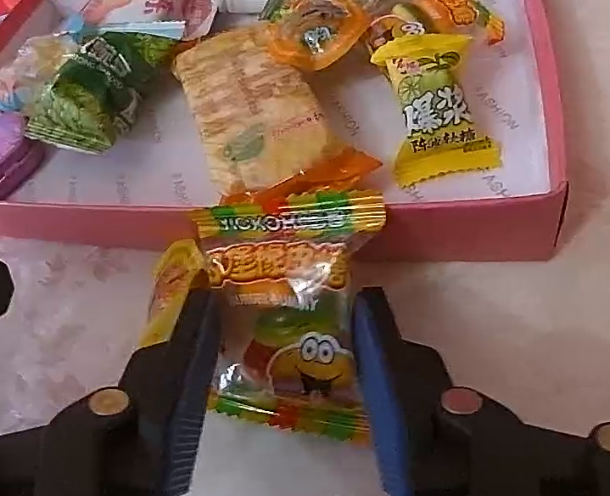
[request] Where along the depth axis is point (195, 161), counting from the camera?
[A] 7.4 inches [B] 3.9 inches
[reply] [A] 7.4 inches
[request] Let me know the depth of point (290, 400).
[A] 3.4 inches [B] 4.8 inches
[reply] [B] 4.8 inches
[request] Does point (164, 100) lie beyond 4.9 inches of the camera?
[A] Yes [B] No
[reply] [A] Yes
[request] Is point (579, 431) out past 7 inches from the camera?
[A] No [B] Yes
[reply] [A] No
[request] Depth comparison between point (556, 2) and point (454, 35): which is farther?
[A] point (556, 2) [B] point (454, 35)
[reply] [A] point (556, 2)
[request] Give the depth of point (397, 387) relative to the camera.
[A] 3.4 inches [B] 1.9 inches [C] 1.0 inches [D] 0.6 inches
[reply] [A] 3.4 inches
